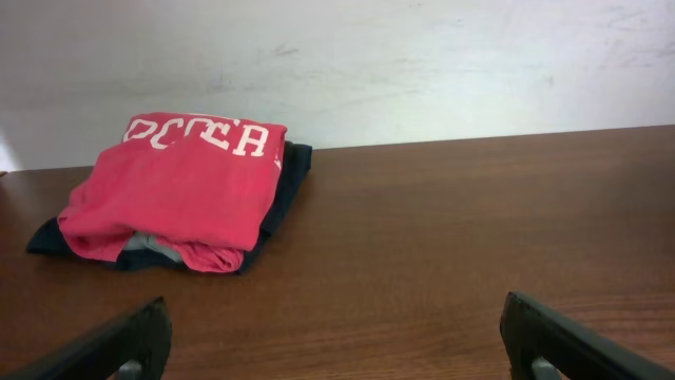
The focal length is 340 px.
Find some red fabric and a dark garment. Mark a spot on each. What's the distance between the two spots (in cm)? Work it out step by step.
Red fabric: pixel (179, 185), depth ≈ 34.4 cm
Dark garment: pixel (47, 244), depth ≈ 38.7 cm
Difference in the image plane ≈ 18.4 cm
Depth difference = 38.7 − 34.4 = 4.3 cm
Distance = √(difference in the image plane² + depth difference²) = √(18.4² + 4.3²) = 18.9 cm
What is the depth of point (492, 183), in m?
0.493
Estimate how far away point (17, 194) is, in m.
0.533
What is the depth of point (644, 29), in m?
0.562
